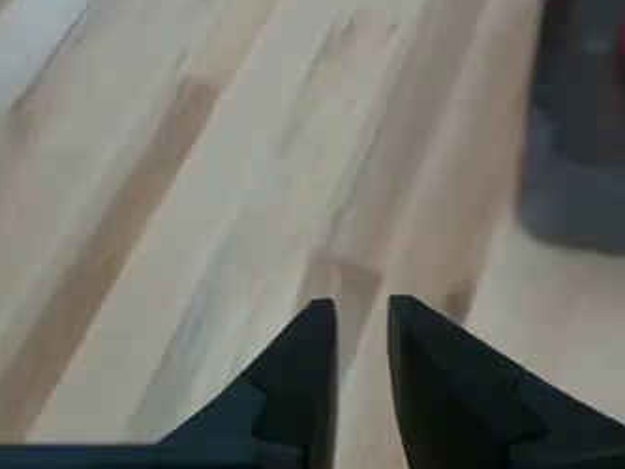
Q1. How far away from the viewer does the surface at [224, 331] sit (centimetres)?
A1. 30.1

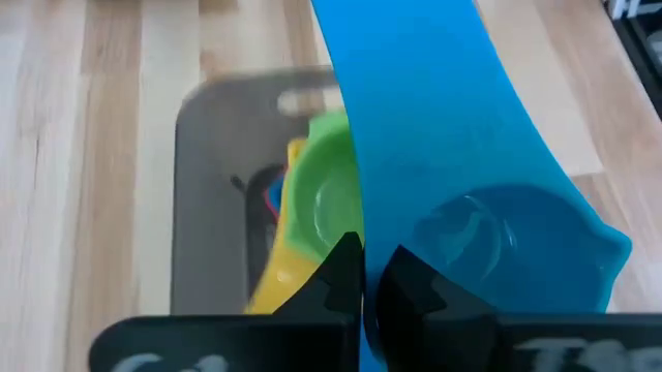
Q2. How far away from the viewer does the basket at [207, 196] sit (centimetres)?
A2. 21.4

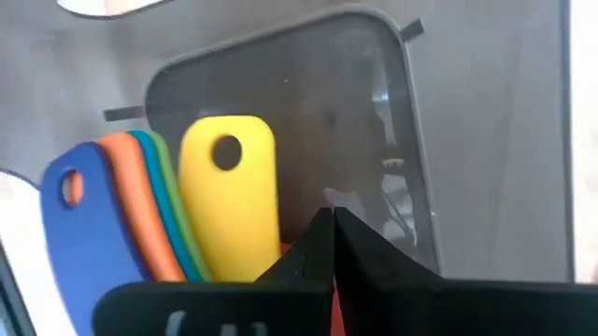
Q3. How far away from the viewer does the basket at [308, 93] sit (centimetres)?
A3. 13.4

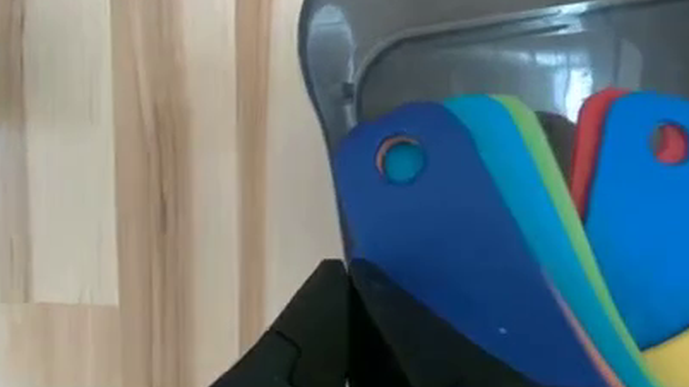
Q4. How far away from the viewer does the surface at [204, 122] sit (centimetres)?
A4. 18.3

